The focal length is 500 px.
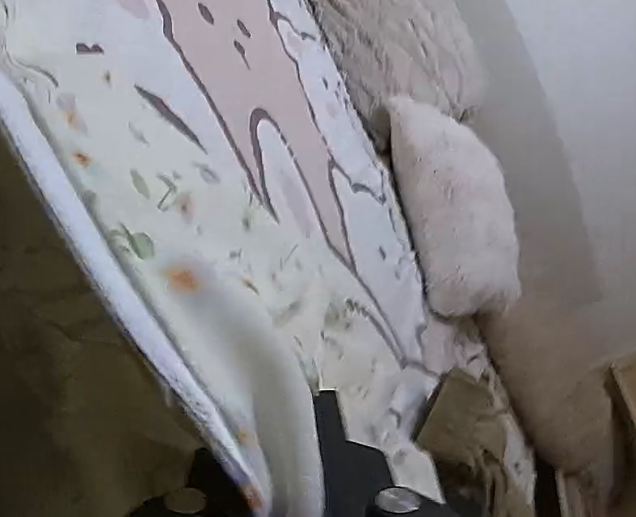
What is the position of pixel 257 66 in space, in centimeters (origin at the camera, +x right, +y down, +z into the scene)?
(-5.7, -18.5, 45.4)

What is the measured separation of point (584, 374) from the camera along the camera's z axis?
123.2cm

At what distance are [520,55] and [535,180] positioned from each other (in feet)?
1.157

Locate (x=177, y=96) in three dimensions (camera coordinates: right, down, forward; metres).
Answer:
(-0.087, -0.102, 0.292)

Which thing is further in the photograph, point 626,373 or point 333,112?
point 626,373

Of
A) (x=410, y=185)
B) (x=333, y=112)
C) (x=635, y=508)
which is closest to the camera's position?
(x=333, y=112)

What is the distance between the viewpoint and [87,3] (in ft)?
0.762

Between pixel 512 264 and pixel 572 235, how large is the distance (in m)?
0.576

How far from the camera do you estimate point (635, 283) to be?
1.346 meters

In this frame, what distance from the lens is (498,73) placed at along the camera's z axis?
123.1cm

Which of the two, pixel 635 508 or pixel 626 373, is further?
pixel 626 373

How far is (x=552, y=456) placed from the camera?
117.5 centimetres

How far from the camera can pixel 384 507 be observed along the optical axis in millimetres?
73

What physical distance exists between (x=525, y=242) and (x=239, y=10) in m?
1.067

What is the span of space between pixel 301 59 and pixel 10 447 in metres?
0.605

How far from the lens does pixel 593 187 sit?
128.0cm

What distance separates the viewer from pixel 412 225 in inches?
32.17

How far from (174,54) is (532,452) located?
50.78 inches

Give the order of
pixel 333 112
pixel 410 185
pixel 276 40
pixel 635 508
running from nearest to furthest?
pixel 276 40, pixel 333 112, pixel 410 185, pixel 635 508

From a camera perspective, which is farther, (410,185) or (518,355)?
(518,355)

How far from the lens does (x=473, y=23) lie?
1.197m

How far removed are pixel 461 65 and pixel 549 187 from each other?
1.695 feet

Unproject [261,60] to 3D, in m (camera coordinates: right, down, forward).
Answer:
(-0.055, -0.200, 0.474)
